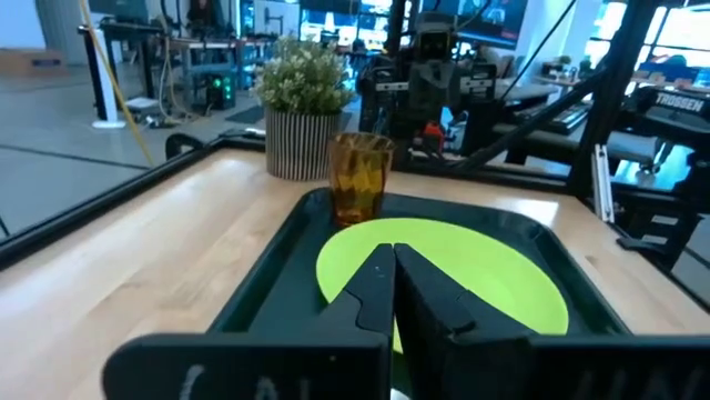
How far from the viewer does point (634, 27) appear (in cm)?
59.8

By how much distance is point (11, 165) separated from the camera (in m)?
2.682

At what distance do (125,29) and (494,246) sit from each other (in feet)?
15.586

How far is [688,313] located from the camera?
1.310ft

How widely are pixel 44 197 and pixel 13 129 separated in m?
1.781

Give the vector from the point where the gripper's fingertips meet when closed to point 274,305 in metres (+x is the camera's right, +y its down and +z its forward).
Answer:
(-0.091, 0.079, 0.237)

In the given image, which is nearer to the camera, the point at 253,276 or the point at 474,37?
the point at 253,276

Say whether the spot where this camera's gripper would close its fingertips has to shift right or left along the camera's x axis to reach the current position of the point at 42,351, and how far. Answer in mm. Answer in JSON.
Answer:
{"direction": "left", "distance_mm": 250}

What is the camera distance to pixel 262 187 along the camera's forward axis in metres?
0.599

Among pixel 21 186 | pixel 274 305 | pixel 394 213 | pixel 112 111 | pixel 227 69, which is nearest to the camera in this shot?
pixel 274 305

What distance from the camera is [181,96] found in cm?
475.8

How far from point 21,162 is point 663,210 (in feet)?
12.422

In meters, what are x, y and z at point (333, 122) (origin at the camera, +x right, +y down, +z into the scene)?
(-0.042, -0.139, 0.620)

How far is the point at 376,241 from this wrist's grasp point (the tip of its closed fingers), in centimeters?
32.8

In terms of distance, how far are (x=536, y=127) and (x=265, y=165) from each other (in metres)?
0.524

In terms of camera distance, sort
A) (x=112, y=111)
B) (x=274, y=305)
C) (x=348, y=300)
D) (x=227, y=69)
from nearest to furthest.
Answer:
(x=348, y=300) < (x=274, y=305) < (x=112, y=111) < (x=227, y=69)

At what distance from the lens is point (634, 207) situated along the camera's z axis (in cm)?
71.3

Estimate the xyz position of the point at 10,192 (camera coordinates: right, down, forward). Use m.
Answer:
(-2.242, -0.068, 2.294)

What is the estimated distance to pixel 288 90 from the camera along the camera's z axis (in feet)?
1.846

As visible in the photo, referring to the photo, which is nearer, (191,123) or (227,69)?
(191,123)

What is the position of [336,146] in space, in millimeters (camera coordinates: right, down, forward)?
(-27, -72, 455)

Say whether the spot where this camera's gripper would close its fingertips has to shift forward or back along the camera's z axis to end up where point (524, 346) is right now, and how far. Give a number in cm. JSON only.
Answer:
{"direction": "back", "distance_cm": 7.3}

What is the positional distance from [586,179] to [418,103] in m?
0.413

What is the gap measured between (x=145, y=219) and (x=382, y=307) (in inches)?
19.05

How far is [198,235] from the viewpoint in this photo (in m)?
0.444

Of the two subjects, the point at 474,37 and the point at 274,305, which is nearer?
the point at 274,305

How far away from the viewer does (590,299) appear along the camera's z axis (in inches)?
14.48
